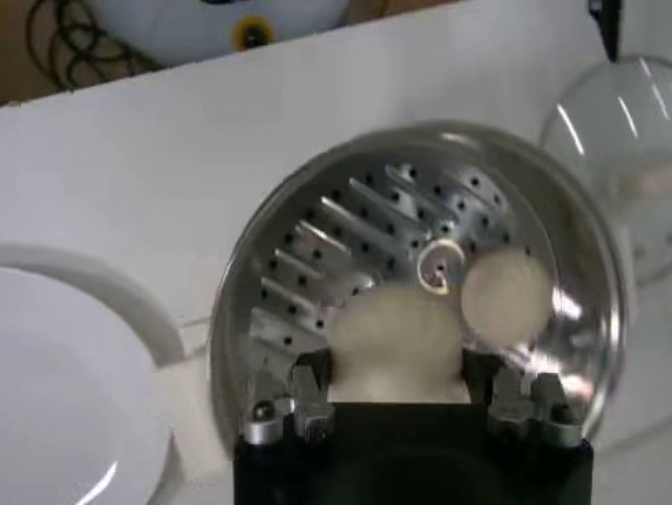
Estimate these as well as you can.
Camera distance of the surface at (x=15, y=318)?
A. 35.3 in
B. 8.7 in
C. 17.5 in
C. 17.5 in
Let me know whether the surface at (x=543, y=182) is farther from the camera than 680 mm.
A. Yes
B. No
B. No
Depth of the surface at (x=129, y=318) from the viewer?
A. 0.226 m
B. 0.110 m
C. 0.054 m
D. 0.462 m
D. 0.462 m
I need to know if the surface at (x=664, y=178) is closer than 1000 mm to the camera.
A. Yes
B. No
A. Yes
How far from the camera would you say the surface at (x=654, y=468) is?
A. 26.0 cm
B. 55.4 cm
B. 55.4 cm
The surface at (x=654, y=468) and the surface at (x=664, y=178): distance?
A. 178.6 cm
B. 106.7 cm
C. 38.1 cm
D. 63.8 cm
C. 38.1 cm
